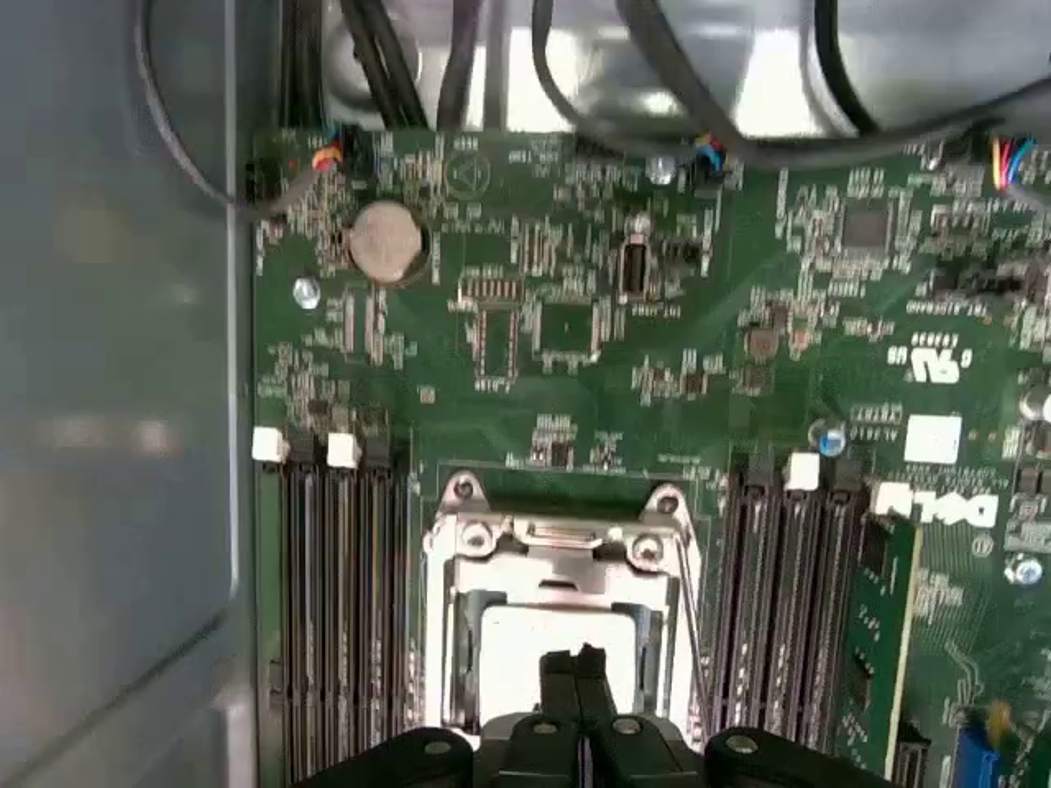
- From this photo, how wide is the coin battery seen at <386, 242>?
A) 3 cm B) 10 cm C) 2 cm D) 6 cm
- C)
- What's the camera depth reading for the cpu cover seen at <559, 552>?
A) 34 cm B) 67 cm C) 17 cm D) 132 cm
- C)
